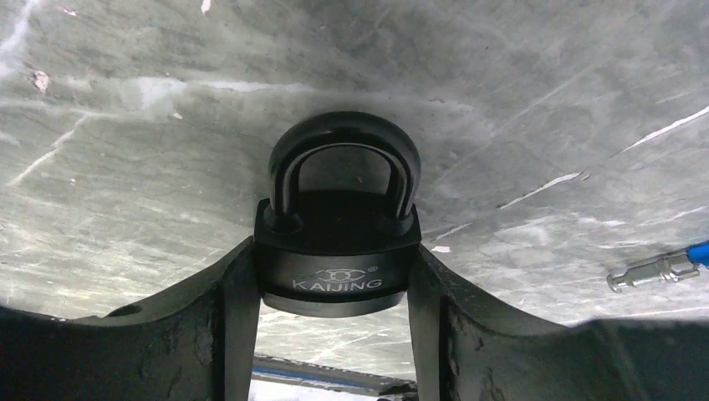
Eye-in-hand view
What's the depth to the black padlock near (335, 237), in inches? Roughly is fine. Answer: 4 inches
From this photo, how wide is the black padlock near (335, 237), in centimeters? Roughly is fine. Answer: 5 centimeters
